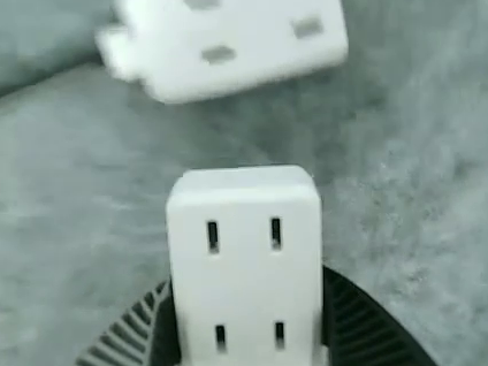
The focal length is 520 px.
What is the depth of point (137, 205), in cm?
15.3
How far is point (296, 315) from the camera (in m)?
0.107
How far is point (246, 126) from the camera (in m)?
0.147
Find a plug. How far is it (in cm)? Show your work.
Location: (242, 225)
Edge pixels: (174, 297), (321, 290)
Size in pixels = sqrt((321 - 174)^2 + (297 - 290)^2) = 147 px
Real size: about 3.0 cm
Distance from the camera = focal length * real size / size in pixels = 520 * 3.0 / 147 = 10.6 cm
